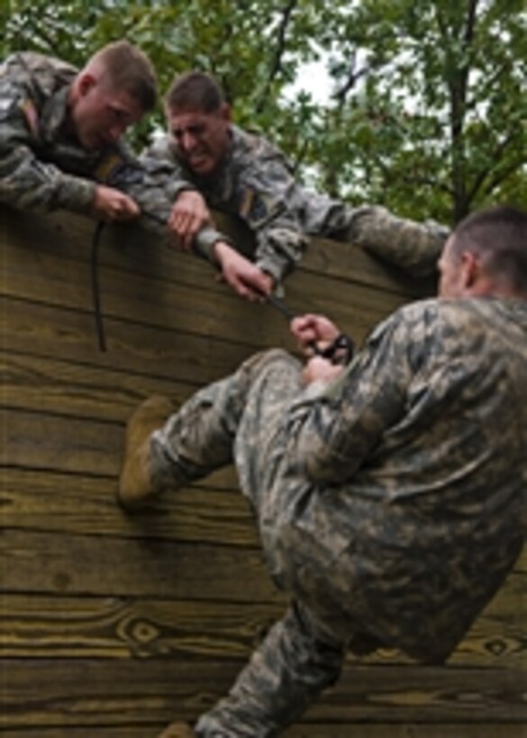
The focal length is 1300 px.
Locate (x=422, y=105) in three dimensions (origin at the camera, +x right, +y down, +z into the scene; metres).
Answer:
(1.63, -2.70, 13.34)

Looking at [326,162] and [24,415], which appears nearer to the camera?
[24,415]

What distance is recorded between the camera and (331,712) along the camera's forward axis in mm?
3848

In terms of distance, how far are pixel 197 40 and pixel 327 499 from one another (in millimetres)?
6820

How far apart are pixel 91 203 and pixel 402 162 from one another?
1074 centimetres

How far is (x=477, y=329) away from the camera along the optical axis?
9.24 feet

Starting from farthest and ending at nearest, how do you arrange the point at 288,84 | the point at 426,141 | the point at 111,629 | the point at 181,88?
the point at 426,141
the point at 288,84
the point at 181,88
the point at 111,629

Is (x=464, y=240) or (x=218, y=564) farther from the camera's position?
(x=218, y=564)

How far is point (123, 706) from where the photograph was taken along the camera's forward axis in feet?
11.1

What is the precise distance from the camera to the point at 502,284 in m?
2.95

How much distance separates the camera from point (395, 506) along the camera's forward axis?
2.90 m

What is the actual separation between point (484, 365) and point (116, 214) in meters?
1.32

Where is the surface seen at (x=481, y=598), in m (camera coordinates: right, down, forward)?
(0.51, 0.54, 3.05)

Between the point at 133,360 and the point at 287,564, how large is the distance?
3.17 ft

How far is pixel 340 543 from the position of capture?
2.94 metres

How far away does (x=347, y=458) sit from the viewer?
2842 mm

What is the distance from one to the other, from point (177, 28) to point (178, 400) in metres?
4.51

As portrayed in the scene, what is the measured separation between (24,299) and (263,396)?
74 cm

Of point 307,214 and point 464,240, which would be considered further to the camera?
point 307,214

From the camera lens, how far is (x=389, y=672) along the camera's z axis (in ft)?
13.3

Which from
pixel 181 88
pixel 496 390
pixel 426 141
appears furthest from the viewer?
pixel 426 141

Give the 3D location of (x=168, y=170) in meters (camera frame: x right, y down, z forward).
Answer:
(-0.29, -0.61, 4.00)

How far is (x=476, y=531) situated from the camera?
115 inches
